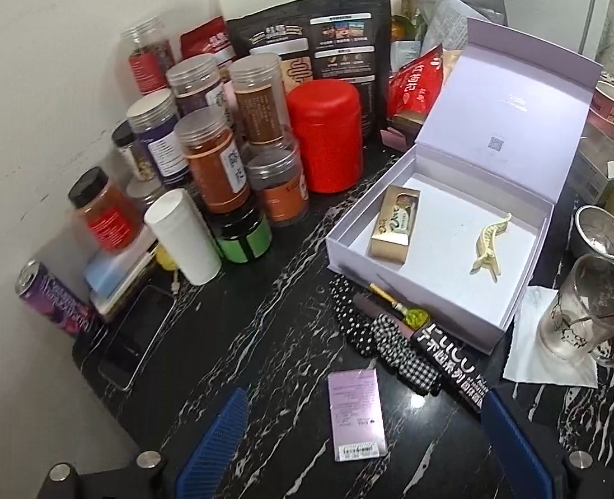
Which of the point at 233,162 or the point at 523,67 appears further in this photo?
the point at 523,67

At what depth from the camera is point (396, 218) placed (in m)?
0.41

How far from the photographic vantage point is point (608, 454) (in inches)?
8.46

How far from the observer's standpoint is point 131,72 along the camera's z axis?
38.4 centimetres

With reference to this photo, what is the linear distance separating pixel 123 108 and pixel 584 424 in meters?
0.70

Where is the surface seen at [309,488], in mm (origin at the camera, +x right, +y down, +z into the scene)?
(-5, 230, 276)

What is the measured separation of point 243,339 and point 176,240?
0.14m

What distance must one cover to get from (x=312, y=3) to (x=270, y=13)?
0.06 meters

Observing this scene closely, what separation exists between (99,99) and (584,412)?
706 mm

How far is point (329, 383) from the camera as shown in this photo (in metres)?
0.33

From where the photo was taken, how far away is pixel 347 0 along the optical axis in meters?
0.40

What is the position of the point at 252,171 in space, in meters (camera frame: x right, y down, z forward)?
(-0.068, -0.096, 0.415)

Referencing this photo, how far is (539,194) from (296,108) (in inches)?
13.42

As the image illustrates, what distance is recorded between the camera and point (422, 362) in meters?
0.32

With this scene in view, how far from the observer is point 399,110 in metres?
0.51

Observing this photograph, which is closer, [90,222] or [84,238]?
[90,222]

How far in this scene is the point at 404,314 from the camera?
354mm

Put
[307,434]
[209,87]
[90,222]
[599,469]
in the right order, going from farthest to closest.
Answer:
[90,222], [209,87], [307,434], [599,469]

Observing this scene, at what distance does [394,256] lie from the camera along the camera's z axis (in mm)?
408

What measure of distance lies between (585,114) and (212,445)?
57.0 cm

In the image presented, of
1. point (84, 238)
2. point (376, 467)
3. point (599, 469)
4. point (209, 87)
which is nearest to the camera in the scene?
point (599, 469)

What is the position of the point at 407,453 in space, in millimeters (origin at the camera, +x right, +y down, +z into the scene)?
(93, 198, 281)
